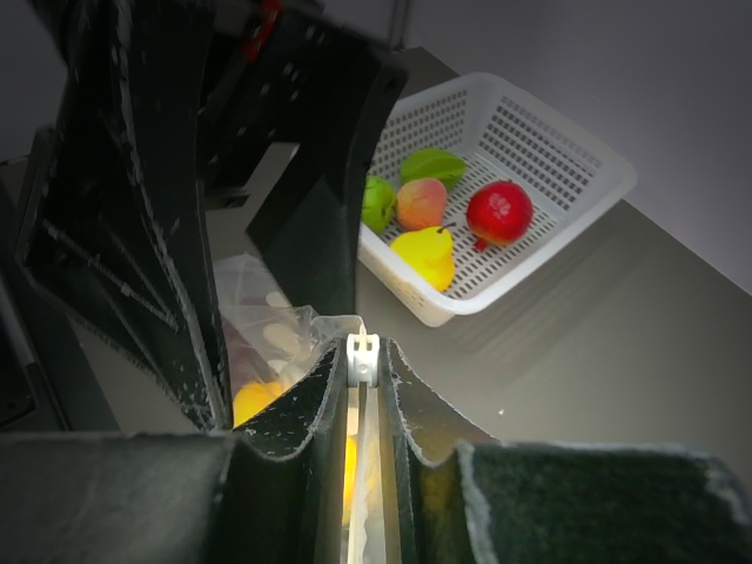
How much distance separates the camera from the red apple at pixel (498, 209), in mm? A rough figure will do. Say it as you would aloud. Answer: Five hundred twenty-nine millimetres.
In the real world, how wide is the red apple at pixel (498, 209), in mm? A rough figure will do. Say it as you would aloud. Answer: Seventy-five millimetres.
